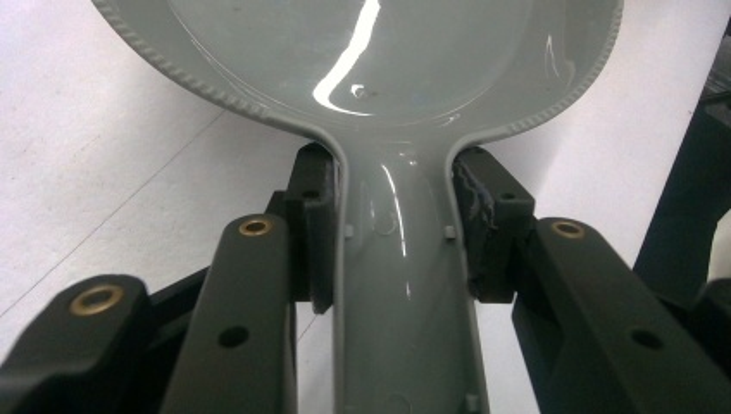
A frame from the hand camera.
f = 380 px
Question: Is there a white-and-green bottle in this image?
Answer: no

